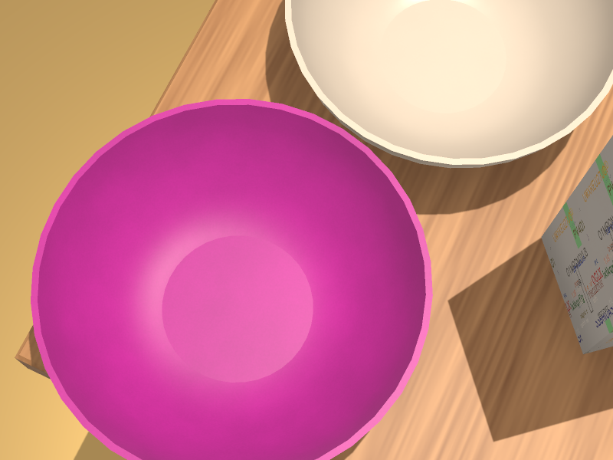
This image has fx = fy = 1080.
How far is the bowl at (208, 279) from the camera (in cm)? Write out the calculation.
Physical size ≈ 17.5 cm
Edge pixels: (32, 279), (431, 279)
Size in the image = 431 - 32 = 399 px
Distance from the camera = focal length * physical size / size in the image = 1080 * 17.5 / 399 = 47.4 cm
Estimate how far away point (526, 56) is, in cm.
55.7
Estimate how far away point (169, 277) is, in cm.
51.9
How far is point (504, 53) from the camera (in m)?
0.559
